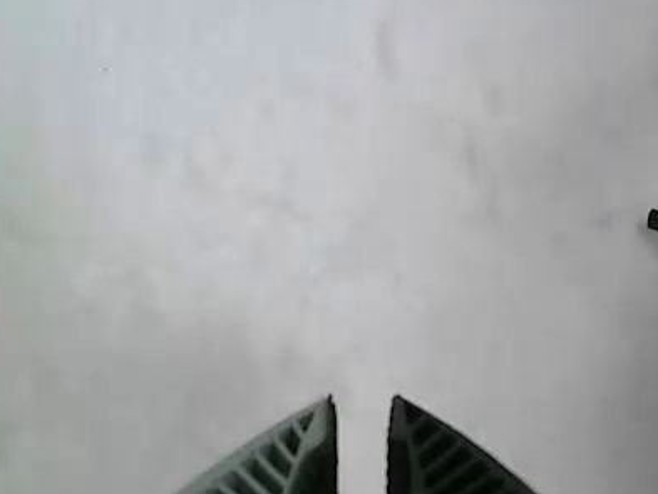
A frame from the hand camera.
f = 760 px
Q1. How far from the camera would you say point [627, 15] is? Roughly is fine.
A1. Approx. 166 mm.

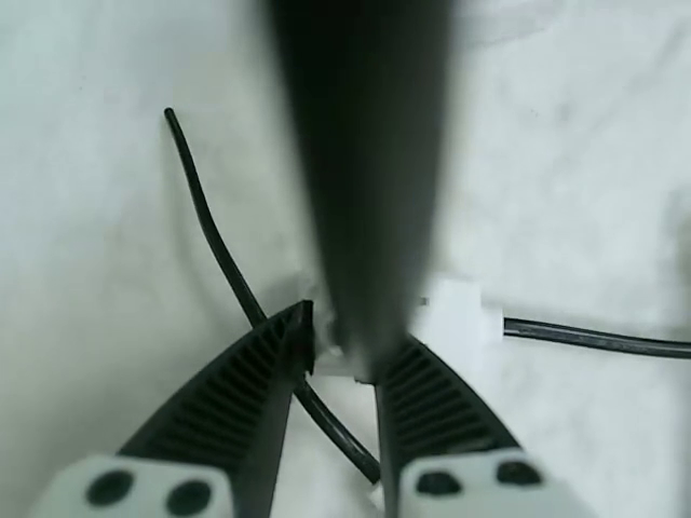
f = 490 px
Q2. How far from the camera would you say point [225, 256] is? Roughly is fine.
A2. Approx. 156 mm.

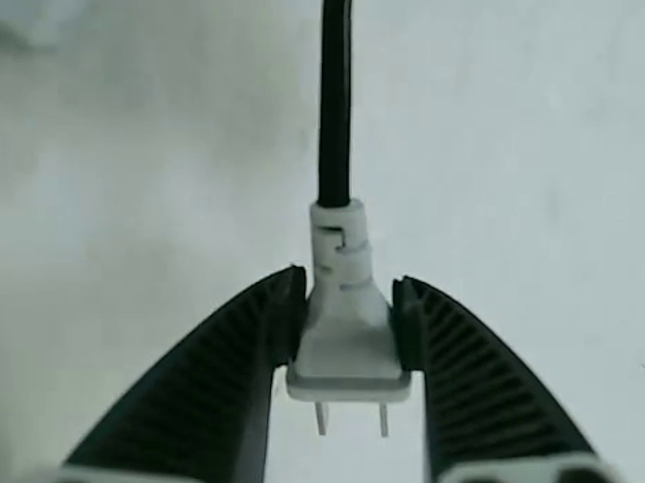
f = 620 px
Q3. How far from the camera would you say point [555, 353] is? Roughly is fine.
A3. Approx. 192 mm.

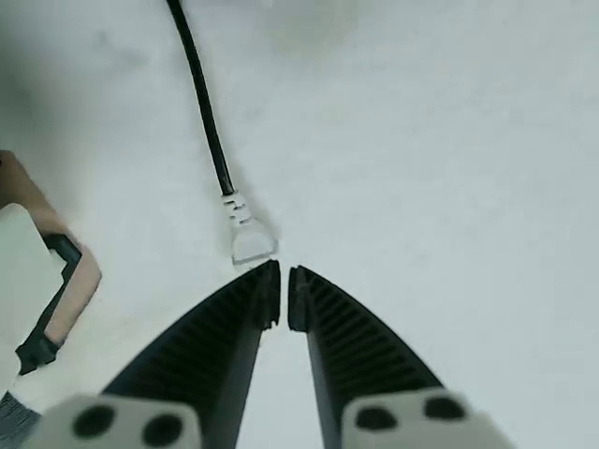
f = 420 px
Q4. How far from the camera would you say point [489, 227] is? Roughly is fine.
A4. Approx. 232 mm.

